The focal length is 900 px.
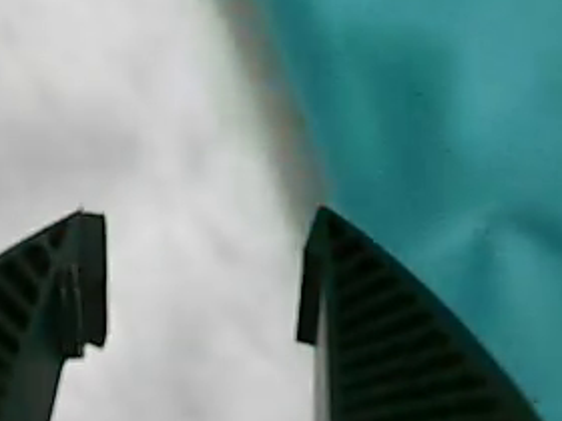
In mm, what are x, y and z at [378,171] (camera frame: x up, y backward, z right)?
(7, -162, 17)

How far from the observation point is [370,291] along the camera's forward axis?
115 millimetres

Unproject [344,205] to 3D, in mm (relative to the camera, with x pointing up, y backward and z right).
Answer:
(1, -163, 11)

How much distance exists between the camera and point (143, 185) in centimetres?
16.3

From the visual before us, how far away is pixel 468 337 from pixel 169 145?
7.2cm

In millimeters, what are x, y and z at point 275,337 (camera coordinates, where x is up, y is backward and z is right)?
(-24, -174, -1)

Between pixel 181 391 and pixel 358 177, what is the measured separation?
5.3cm

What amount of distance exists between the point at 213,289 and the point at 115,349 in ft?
0.072

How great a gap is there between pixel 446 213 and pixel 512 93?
0.024m

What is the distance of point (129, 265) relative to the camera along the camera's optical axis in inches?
6.56

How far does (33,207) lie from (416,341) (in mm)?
83

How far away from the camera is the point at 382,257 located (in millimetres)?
122

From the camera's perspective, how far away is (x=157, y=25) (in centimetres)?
15.5

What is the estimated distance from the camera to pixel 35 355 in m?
0.104

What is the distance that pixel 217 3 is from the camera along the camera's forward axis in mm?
155

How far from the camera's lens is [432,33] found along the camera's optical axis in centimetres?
15.6

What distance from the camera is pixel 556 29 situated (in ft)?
0.530
